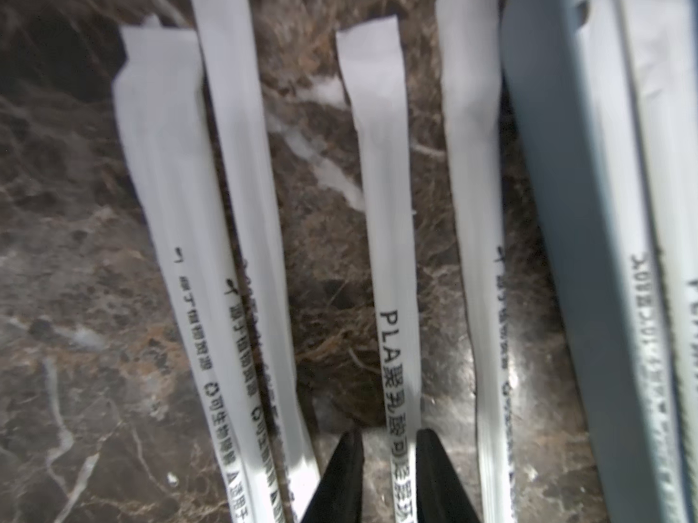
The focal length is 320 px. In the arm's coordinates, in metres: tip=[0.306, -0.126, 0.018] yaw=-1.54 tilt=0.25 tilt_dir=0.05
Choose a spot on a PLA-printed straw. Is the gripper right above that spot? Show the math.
PLA-printed straw: pixel (387, 207)
Where the gripper would land: (383, 431)
Offset right in the image: about 0.001 m
Offset up in the image: about 0.065 m
Image right, in the arm's axes = (cos(yaw), sin(yaw)) = (cos(-1.54), sin(-1.54)) = (0.031, -1.000)
Image up, in the arm's axes = (-sin(yaw), cos(yaw)) = (1.000, 0.031)
Move = offset right * image right + offset up * image up = 0.001 * (0.031, -1.000) + 0.065 * (1.000, 0.031) = (0.065, 0.001) m
Target = tip + move = (0.306, -0.126) + (0.065, 0.001) = (0.371, -0.125) m
Distance to move = sqrt(0.065^2 + 0.001^2) = 0.065 m
Lined up (within 0.02 m)? 0.065 >= 0.02, so no
